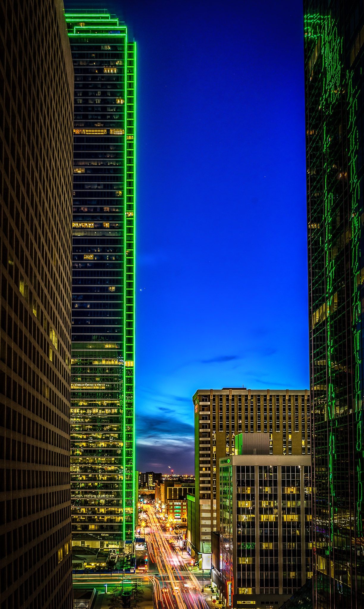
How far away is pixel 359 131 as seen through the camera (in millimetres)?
70062

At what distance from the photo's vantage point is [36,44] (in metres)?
66.1

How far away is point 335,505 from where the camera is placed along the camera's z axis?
75625 mm

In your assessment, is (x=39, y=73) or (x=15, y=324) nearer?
(x=15, y=324)

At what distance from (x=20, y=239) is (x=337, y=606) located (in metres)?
54.3

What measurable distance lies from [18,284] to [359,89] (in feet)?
142

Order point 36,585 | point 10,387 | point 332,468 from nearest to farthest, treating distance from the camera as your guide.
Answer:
point 10,387, point 36,585, point 332,468

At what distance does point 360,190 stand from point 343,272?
10.6 meters

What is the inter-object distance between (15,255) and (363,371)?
38.3 metres

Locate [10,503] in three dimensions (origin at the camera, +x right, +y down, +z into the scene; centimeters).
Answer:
(-1405, 1631, 5172)

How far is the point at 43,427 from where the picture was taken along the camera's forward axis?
247 feet

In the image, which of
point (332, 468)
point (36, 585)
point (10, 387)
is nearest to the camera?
point (10, 387)

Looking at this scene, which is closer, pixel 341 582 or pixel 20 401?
pixel 20 401

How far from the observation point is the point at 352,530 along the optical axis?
69.6 meters

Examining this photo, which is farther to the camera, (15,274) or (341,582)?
(341,582)

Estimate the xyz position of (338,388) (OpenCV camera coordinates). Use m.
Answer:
(19.04, 10.21, 76.88)

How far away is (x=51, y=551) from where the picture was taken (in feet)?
255

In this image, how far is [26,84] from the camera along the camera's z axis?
5953 centimetres

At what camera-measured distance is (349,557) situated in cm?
6981

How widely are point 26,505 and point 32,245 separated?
1025 inches

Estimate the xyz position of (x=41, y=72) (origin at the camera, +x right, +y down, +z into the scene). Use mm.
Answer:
(-15792, -26120, 71062)

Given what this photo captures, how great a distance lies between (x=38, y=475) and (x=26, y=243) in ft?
85.7

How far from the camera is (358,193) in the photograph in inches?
2795
